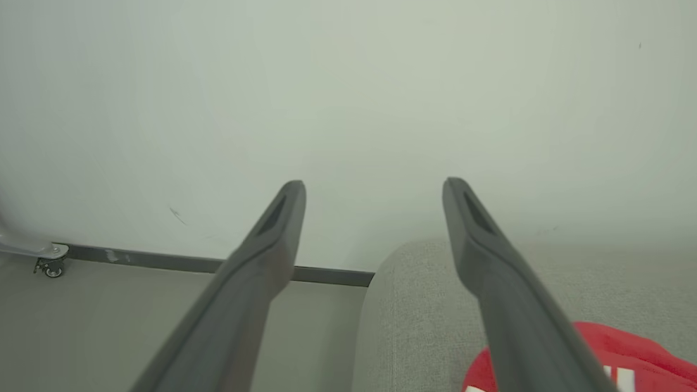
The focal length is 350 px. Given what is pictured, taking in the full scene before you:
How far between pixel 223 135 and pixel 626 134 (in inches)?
28.71

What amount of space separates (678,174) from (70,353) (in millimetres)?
1191

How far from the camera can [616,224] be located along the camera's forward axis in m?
0.67

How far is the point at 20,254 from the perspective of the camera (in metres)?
0.89

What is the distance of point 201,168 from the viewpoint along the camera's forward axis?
0.72 metres

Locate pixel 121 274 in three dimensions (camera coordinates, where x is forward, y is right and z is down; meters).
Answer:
(0.866, -0.558, 0.192)

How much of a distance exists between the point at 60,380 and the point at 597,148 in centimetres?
105.3

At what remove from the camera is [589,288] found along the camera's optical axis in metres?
0.37

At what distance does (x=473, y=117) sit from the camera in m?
0.60

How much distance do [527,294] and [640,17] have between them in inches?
24.90

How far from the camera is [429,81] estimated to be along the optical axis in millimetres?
574

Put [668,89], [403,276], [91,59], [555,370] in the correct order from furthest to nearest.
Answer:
[91,59] > [668,89] > [403,276] > [555,370]

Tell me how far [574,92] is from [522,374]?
627 mm

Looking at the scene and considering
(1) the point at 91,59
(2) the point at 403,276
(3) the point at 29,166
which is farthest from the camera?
(3) the point at 29,166

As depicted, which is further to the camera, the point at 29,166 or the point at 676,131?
the point at 29,166

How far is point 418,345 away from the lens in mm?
330

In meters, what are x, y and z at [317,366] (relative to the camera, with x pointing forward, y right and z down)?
(0.685, -0.059, 0.327)

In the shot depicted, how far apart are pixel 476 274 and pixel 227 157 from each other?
0.68 meters

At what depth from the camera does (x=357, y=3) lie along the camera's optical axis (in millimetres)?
524

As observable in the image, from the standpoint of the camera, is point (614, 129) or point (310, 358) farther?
point (310, 358)

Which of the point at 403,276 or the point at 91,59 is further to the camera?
the point at 91,59

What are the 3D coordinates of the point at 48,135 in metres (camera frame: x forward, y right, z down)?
(0.719, -0.634, -0.127)

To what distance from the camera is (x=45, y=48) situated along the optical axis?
0.62 metres
